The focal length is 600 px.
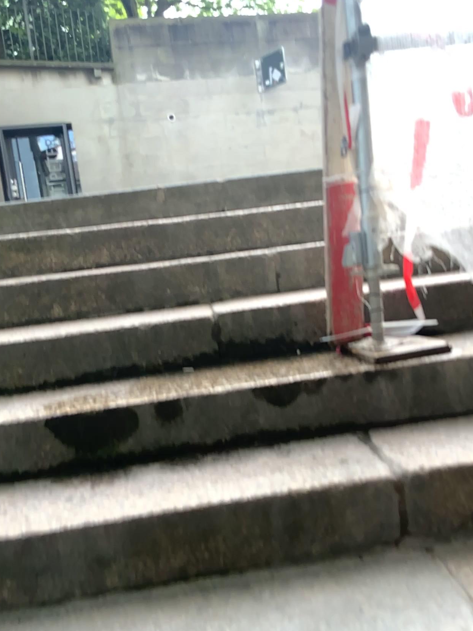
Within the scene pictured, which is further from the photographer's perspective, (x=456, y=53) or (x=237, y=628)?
(x=456, y=53)

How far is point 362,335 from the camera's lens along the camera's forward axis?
185 cm

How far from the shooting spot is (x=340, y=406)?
1.66m

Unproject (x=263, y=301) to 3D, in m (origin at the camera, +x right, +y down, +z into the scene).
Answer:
(0.09, -0.05, 2.02)

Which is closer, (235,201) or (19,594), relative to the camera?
(19,594)

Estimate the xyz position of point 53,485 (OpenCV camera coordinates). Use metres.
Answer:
(-0.44, 0.41, 1.46)

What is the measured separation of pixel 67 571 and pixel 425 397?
3.34 ft

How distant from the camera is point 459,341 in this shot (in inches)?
71.4

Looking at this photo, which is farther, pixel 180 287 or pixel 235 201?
pixel 235 201

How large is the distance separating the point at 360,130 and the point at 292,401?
81 cm

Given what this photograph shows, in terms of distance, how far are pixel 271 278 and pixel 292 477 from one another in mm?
1001

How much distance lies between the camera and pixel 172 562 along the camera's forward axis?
132 centimetres

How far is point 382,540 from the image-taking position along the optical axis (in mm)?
1363

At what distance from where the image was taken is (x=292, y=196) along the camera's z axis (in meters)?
2.64

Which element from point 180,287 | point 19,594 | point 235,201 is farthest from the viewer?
point 235,201

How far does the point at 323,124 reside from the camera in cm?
183

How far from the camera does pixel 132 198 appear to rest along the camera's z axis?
2.66 m

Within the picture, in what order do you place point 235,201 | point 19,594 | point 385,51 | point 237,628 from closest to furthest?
1. point 237,628
2. point 19,594
3. point 385,51
4. point 235,201

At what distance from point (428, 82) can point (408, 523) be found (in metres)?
1.04

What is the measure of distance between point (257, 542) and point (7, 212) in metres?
2.01

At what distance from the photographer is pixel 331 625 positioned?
1.11 meters

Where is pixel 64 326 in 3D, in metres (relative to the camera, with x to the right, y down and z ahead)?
(-0.55, 0.04, 1.93)

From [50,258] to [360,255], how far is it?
3.92 ft
